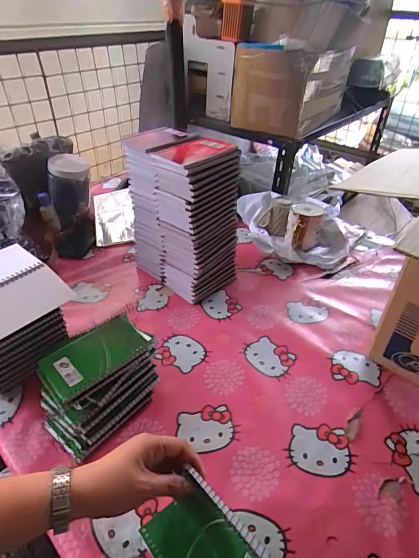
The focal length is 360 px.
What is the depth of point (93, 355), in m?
0.496
